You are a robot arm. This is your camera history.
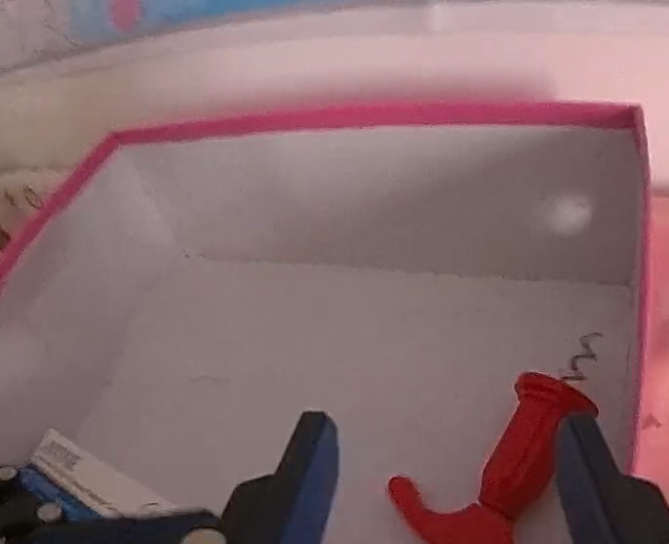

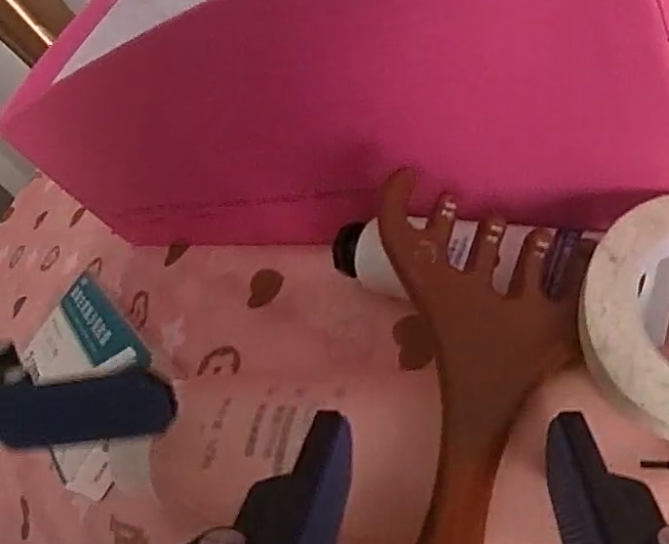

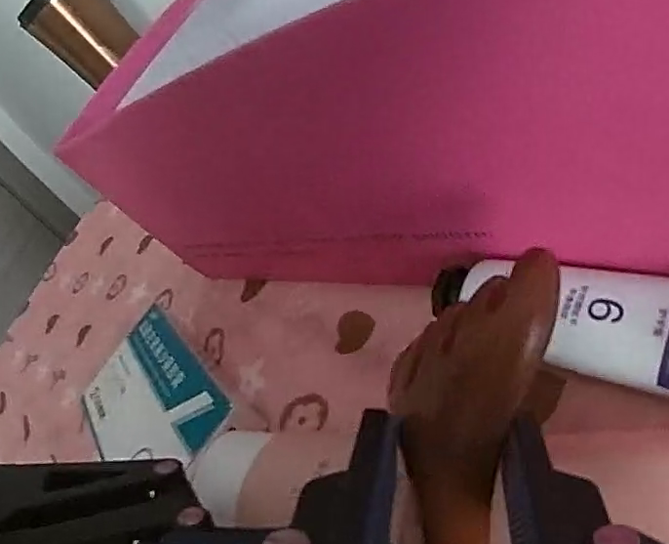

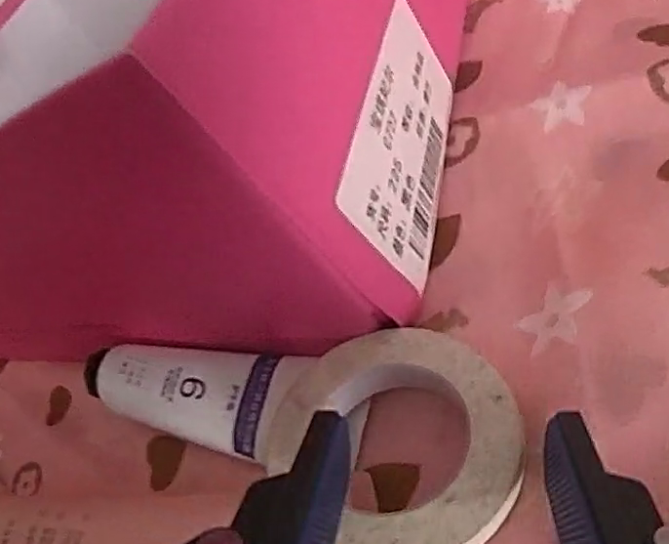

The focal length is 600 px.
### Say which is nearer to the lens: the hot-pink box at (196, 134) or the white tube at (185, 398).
the hot-pink box

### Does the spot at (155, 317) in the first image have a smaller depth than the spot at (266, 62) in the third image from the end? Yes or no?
no

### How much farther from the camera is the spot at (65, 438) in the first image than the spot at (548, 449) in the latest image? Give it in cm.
18 cm

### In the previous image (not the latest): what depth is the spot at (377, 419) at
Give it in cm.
roughly 11 cm

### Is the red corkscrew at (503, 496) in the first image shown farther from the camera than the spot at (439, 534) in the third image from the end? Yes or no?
yes

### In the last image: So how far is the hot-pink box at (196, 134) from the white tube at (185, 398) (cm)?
roughly 9 cm

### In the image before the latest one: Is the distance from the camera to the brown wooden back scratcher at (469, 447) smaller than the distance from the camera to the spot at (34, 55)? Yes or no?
yes

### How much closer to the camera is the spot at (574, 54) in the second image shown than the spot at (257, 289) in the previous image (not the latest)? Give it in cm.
17 cm

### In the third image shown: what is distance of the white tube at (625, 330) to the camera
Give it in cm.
roughly 13 cm

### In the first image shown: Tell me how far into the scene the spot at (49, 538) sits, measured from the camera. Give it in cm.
roughly 13 cm

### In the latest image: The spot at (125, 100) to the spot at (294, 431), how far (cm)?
roughly 8 cm

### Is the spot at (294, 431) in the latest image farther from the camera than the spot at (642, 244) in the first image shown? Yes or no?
no

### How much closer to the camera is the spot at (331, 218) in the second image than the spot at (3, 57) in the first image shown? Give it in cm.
23 cm

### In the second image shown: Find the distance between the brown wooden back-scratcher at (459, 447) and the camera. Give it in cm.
roughly 12 cm

